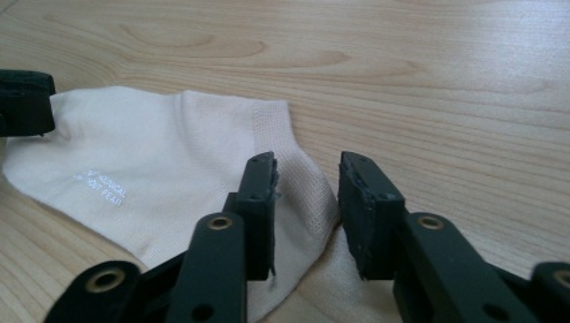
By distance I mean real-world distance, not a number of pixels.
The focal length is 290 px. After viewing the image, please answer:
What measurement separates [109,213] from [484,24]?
0.647 ft

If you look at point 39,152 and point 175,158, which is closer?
point 175,158

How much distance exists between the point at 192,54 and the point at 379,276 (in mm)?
170

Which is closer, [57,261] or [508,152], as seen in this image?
[508,152]

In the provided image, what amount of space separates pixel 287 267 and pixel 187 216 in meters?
0.041

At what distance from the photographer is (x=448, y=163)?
0.109 metres

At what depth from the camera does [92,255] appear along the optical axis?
12.9 cm

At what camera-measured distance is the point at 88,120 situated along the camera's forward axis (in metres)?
0.166

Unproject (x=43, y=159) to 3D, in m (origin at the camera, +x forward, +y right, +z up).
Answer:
(0.165, -0.137, 0.001)

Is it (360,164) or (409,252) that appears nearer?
(409,252)

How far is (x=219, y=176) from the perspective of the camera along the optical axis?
0.116 metres

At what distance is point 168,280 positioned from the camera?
64 millimetres

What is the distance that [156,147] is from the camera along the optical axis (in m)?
0.150

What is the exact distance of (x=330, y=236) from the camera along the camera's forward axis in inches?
3.73

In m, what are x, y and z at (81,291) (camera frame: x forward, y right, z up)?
(0.052, -0.037, -0.024)

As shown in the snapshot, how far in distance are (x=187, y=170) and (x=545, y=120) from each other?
147 millimetres

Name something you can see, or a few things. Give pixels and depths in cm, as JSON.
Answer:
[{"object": "sock", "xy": [153, 155], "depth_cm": 14.8}]

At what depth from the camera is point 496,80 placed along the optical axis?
0.121 metres
